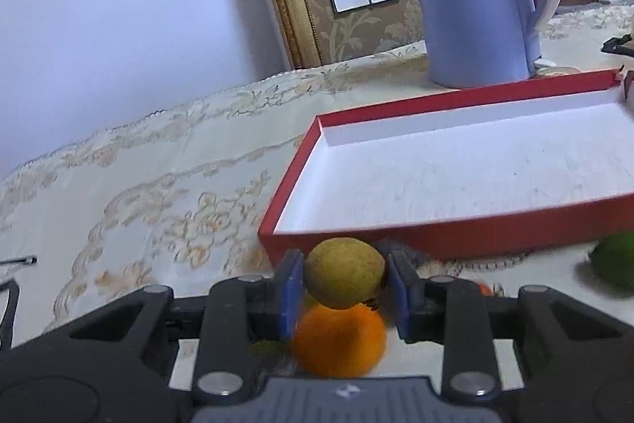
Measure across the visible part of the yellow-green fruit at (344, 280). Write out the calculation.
True size: about 2.5 cm
Endpoints: (344, 237), (344, 308)
Apparent size = 308 - 237 = 71 px
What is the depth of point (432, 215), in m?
0.297
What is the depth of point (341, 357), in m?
0.181
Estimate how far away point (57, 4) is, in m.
0.820
